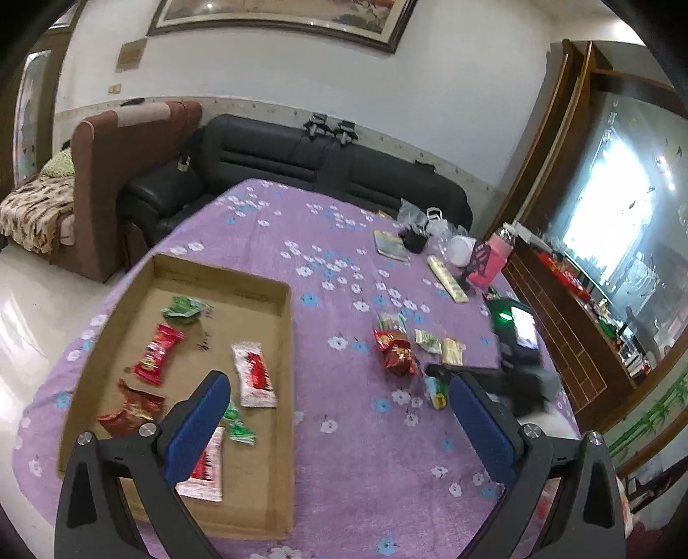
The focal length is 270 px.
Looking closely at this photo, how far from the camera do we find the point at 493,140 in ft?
4.61

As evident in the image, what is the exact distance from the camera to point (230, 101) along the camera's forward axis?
1285 millimetres

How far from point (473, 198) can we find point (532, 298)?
37.90 inches

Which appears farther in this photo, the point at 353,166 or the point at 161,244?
the point at 353,166

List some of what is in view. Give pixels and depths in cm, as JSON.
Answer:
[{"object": "red packet", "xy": [398, 355], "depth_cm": 32.9}, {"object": "long gold pack", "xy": [447, 280], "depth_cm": 56.5}, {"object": "pink bottle", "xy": [492, 262], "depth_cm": 57.8}, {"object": "cardboard tray", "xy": [284, 327], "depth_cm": 31.2}, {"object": "booklet", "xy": [391, 245], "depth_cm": 62.5}]

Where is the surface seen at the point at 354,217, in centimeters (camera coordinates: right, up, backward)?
(4.0, 21.3, -69.1)

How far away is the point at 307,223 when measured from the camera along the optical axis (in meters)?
0.59

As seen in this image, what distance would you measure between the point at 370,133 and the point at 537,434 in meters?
1.78

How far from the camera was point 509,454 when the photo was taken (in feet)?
0.19

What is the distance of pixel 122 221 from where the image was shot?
0.96m

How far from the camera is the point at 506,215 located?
1.48 metres

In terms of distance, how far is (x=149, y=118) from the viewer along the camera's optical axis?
825 millimetres

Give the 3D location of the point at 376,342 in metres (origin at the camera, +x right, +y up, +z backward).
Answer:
(0.049, -0.063, -0.358)

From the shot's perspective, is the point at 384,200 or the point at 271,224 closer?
the point at 271,224

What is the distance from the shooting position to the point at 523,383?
0.19 m

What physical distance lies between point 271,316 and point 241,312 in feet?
0.13

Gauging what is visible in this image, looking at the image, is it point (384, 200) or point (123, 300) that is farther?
point (384, 200)

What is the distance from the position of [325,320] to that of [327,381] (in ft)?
0.33
